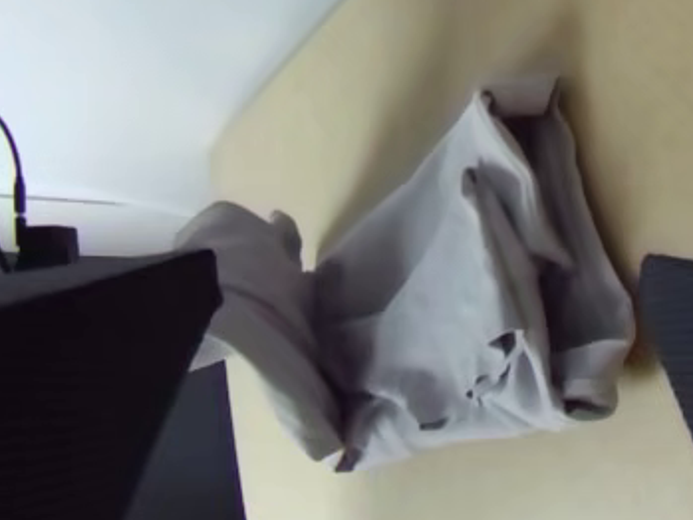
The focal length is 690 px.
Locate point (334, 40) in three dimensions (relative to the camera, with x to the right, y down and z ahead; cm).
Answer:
(-1.3, -20.7, 62.4)

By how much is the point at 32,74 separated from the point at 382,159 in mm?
490

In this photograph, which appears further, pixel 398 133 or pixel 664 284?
pixel 398 133

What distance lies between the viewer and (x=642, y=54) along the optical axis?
0.309 m

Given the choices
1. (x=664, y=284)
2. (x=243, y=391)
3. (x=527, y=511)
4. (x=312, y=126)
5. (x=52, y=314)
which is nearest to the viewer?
(x=52, y=314)

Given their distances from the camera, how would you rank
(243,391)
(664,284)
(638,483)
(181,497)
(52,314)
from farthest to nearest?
(181,497) > (243,391) > (638,483) > (664,284) > (52,314)

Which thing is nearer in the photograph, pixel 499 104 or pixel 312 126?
pixel 499 104

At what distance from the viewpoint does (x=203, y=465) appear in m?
1.848

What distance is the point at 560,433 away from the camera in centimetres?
37.8

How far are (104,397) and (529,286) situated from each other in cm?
30.0

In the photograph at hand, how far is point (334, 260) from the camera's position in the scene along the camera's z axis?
1.928 ft

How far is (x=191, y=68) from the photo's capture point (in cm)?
78.0

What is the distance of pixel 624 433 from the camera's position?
1.100 ft

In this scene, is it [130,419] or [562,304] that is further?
[562,304]

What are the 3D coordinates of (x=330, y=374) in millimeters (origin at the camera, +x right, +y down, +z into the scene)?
(-14, 97, 573)

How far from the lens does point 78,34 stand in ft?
2.238

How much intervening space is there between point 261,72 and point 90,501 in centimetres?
77.1

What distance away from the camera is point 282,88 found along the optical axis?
751mm

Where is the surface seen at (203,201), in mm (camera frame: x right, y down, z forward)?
(-288, -110, 1356)

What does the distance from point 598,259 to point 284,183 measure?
45.7cm

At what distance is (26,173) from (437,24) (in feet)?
3.051

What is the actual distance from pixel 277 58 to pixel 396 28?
276 millimetres

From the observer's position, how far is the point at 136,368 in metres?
0.090
